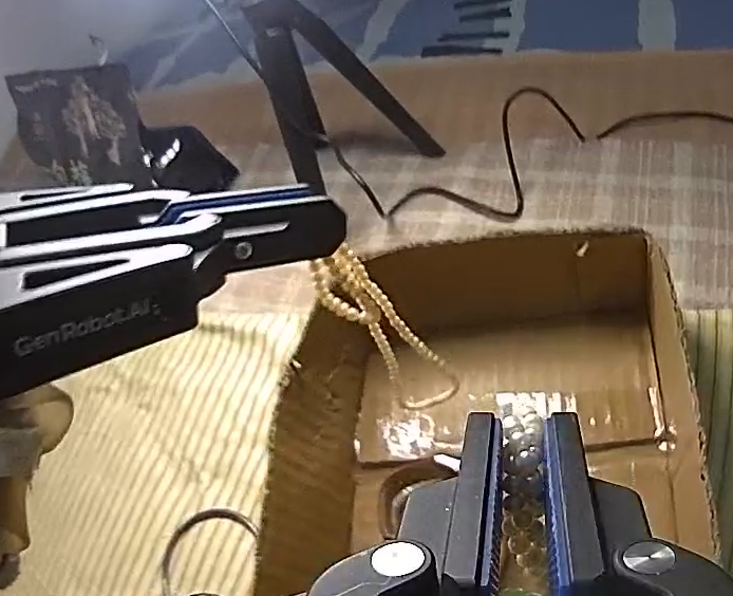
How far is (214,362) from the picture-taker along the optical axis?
1.334 ft

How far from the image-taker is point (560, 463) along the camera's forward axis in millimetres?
100

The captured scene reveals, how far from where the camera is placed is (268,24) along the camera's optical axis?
14.28 inches

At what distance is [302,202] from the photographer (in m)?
0.198

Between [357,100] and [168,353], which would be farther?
[357,100]

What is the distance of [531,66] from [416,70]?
0.101 m

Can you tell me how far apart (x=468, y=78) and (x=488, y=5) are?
15.6 centimetres

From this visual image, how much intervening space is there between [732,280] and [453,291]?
0.497 ft

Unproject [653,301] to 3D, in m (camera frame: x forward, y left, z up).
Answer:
(0.287, -0.135, -0.003)

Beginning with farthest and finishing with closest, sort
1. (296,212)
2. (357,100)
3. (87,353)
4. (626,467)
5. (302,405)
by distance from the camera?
(357,100) → (302,405) → (626,467) → (296,212) → (87,353)

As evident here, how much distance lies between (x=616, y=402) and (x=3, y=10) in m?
0.827

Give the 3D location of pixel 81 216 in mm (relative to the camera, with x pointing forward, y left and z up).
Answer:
(184, 88, 23)

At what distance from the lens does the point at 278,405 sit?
0.960ft

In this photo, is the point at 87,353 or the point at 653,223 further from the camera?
the point at 653,223

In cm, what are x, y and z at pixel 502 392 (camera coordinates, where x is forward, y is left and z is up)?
(31.5, -6.6, -4.7)

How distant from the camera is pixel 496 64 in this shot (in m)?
0.499

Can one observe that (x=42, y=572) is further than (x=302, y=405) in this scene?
Yes

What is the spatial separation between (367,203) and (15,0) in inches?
24.28

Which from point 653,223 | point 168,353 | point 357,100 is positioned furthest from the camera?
point 357,100

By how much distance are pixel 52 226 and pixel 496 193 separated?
29.8 cm

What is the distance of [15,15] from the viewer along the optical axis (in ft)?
2.309

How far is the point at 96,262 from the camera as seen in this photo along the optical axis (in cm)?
13.5

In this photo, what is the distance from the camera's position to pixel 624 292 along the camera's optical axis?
306 mm
